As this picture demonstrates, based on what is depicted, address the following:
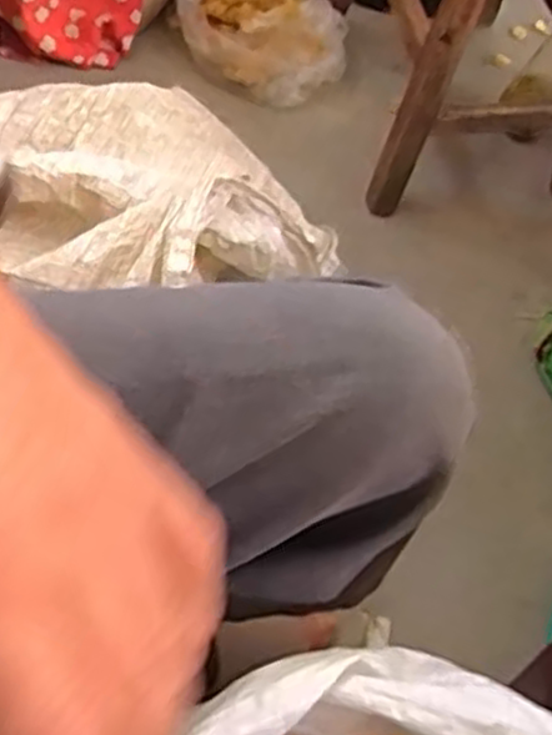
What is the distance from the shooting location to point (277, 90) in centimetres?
113.5

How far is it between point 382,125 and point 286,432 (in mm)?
832

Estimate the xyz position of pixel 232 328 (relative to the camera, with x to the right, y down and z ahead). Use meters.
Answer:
(-0.021, -0.019, 0.407)

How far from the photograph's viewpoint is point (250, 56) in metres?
1.112

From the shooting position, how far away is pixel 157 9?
45.84 inches

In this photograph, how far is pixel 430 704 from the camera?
0.412 metres

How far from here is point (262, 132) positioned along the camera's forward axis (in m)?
1.152

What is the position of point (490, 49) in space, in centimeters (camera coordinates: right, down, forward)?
(31.5, -47.6, 131.2)

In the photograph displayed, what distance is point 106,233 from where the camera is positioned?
60.0cm

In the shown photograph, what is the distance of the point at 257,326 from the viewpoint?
40.8 centimetres

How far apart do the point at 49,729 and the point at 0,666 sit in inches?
0.62

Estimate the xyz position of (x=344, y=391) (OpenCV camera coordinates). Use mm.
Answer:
(28, 9, 394)

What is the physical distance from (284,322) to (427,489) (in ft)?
0.323

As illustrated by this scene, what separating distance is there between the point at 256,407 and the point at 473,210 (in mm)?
790

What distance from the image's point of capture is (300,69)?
3.632 ft

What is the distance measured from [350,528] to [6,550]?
27.3cm

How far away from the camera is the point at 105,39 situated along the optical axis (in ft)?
3.812

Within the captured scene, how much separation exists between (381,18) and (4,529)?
50.16 inches
